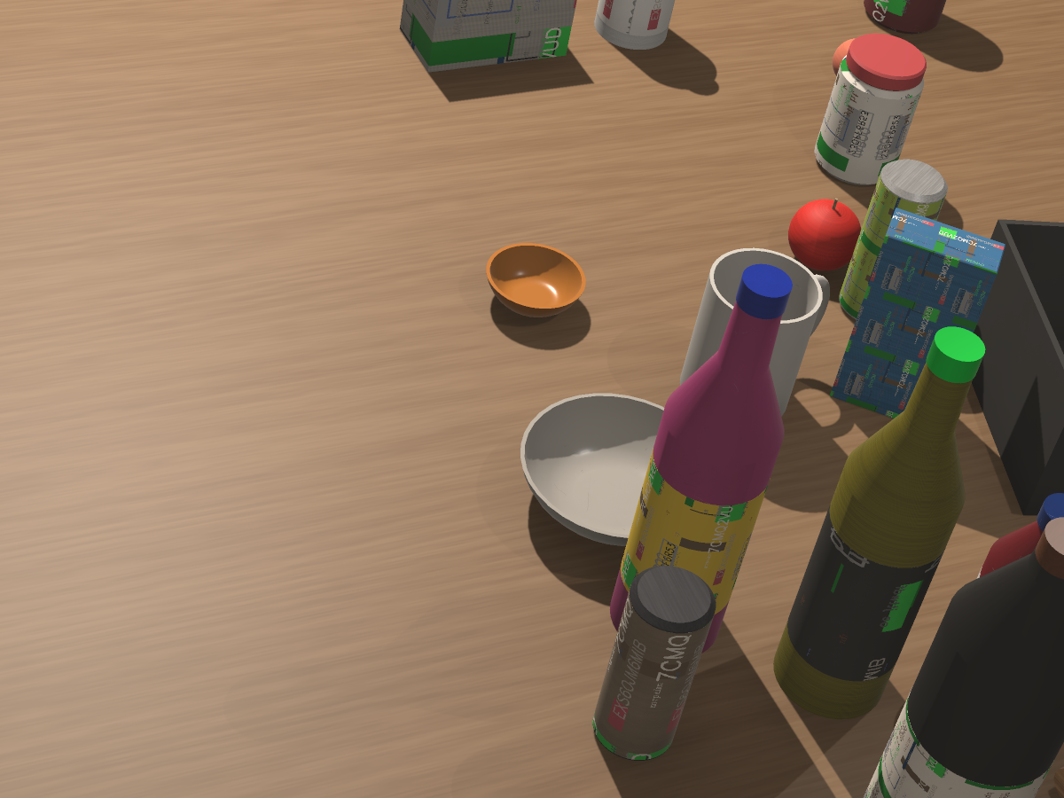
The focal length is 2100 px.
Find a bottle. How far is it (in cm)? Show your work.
Position in the image: (880, 543)
Opposite edges: (833, 498), (946, 544)
Apparent size = sqrt((946 - 833)**2 + (544 - 498)**2) = 122 px
Actual size ~ 7.4 cm
Distance from the camera = focal length * actual size / apparent size = 2100 * 7.4 / 122 = 127.4 cm
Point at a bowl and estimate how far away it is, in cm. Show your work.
Position in the image: (535, 279)
Opposite edges: (488, 280), (584, 280)
Apparent size = 584 - 488 = 96 px
Actual size ~ 7.5 cm
Distance from the camera = focal length * actual size / apparent size = 2100 * 7.5 / 96 = 164.1 cm
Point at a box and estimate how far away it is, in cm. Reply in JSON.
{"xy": [912, 307], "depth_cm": 154.4}
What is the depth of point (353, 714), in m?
1.33
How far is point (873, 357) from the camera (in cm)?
158.5
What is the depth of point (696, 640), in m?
1.26
